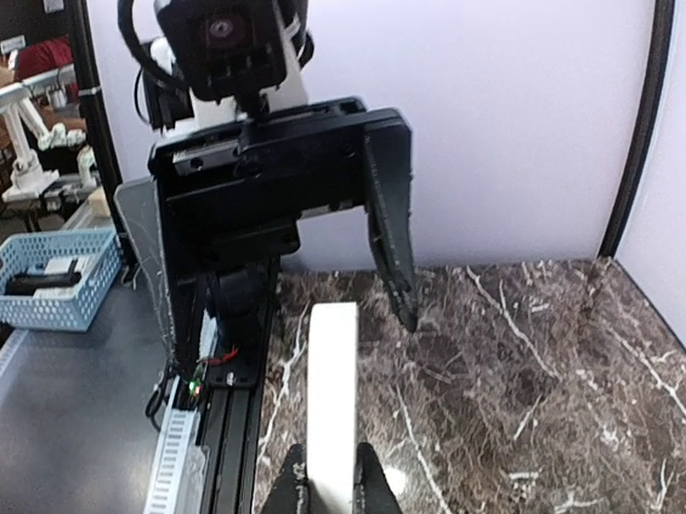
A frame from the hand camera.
is the surface at [194, 239] more distant from the lens than the surface at [222, 399] -> no
Which one is farther, camera-wise: the surface at [43, 119] or the surface at [68, 433]? -> the surface at [43, 119]
Please identify which of the surface at [200, 161] and the surface at [512, 79] is nearest the camera. -> the surface at [200, 161]
